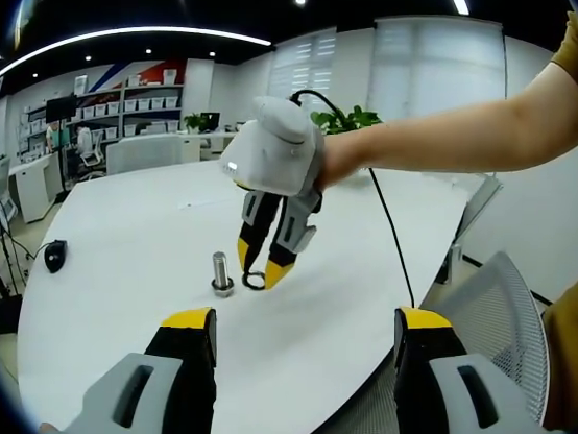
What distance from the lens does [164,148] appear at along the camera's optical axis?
1085mm

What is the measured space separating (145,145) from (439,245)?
1.408m

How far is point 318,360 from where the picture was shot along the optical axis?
0.220 metres

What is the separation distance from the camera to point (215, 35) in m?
3.441

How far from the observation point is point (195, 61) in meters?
4.045

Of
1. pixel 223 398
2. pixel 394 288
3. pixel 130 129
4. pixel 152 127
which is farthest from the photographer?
pixel 152 127

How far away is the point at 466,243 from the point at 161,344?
2.603 m

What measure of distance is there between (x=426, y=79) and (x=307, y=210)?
2.677 metres

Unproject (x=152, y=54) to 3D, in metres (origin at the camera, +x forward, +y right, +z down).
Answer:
(3.295, -3.186, -3.686)

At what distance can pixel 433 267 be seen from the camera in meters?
0.409

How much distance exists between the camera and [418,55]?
1742 millimetres

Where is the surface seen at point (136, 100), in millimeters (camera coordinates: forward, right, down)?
(3530, -3440, -2558)

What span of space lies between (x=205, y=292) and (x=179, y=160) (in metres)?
1.106

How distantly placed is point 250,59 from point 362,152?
5.749 metres

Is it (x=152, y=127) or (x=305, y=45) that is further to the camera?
(x=152, y=127)

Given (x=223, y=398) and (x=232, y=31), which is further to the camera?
(x=232, y=31)

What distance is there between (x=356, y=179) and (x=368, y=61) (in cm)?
234.7

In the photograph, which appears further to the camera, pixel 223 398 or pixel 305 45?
pixel 305 45

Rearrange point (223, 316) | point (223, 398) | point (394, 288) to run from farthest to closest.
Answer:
1. point (394, 288)
2. point (223, 316)
3. point (223, 398)

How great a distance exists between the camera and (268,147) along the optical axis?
154 mm

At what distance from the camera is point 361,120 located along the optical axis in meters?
0.862

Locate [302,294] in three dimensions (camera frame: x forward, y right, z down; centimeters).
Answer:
(32.7, 2.0, 12.0)

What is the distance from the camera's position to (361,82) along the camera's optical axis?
243.9 centimetres
